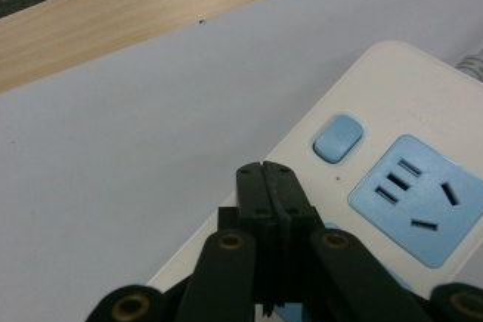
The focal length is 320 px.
Lengthwise, the blue switch button comes in at around 1.9 cm.
The blue switch button is approximately 1.2 cm in width.
A string stretched from the blue switch button near (338,138) to the power strip near (439,138) would measure 3.4 cm.
